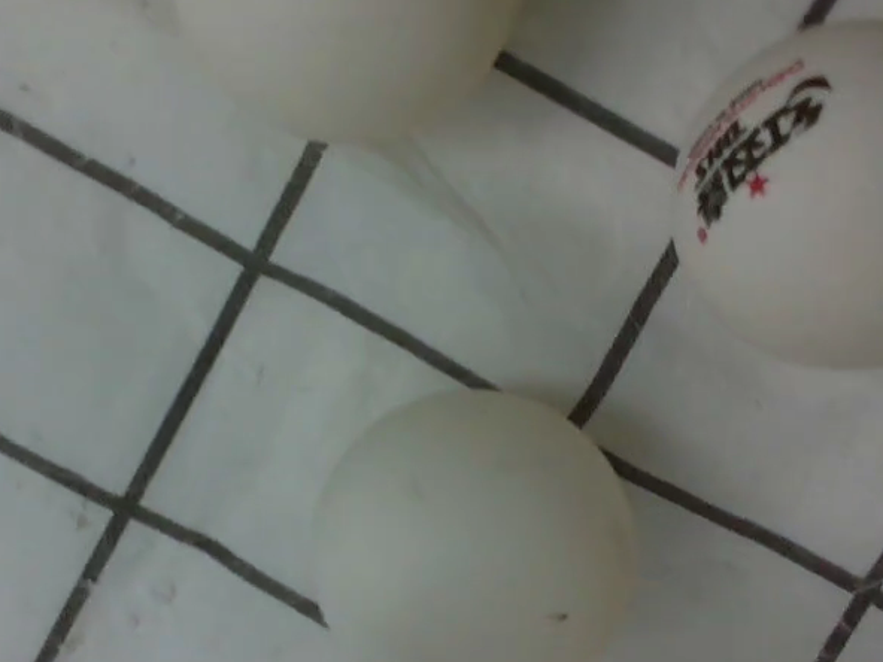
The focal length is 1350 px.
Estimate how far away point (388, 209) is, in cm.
17.8
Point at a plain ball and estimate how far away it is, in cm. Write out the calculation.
Pixel: (473, 570)
Opposite edges: (315, 552), (636, 552)
Size in the image = 636 - 315 = 321 px
Actual size ≈ 3.9 cm
Depth = focal length · actual size / size in the image = 1350 · 3.9 / 321 = 16.4 cm
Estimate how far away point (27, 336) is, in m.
0.183
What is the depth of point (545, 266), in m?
0.179
